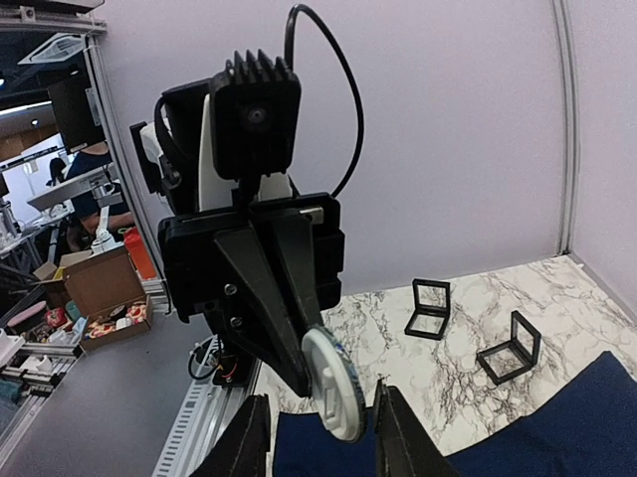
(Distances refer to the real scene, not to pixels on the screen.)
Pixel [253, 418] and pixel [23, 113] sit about 521 cm from each other.
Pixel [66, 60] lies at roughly 306 cm from the camera.
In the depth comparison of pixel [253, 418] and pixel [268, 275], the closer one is pixel [253, 418].
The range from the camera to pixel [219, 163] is 14 cm.
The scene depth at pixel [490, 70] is 58 cm.
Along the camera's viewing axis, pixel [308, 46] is 60 cm out.
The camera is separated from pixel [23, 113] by 323 cm.
